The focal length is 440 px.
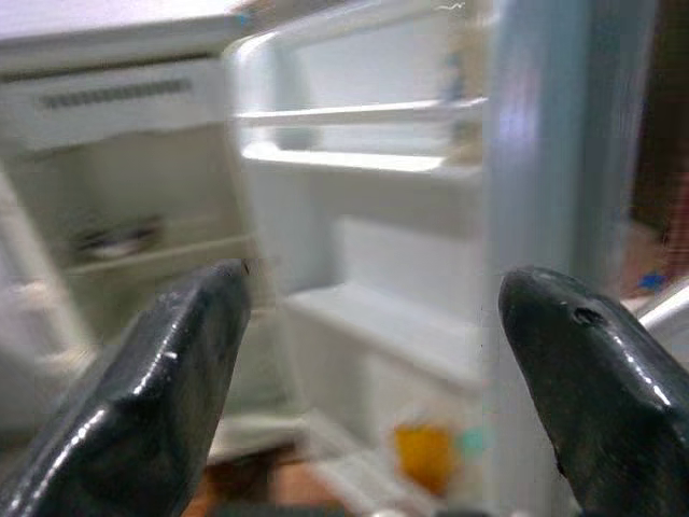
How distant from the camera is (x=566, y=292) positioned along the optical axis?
0.08 m

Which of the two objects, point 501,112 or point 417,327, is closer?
point 501,112

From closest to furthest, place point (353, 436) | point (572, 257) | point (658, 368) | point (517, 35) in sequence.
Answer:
point (658, 368), point (517, 35), point (572, 257), point (353, 436)

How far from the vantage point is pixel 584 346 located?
0.07 m

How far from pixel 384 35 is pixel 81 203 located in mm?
746

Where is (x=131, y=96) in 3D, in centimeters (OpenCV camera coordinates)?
(-30.8, -23.2, 62.1)

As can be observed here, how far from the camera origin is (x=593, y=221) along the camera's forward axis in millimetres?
292

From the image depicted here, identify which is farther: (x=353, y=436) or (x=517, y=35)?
(x=353, y=436)

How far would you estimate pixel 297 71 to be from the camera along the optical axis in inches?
18.55

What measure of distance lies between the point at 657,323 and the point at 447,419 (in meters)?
0.22

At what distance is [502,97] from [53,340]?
76.8 cm

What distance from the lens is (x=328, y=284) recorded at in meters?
0.55

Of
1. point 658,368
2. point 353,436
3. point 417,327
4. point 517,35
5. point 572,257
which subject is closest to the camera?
point 658,368

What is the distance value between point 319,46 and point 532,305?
1.377ft

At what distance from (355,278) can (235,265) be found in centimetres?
42.0

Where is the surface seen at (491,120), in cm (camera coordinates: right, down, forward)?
(8.8, -8.4, 26.5)

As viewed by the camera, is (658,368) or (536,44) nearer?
(658,368)

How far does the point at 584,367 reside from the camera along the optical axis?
0.07m

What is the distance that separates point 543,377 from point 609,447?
0.065 ft

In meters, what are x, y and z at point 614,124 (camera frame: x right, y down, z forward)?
(0.166, -0.083, 0.268)

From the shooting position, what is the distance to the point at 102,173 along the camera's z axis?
2.791 feet

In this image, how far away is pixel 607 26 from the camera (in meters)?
0.25

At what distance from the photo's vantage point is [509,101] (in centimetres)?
25.2
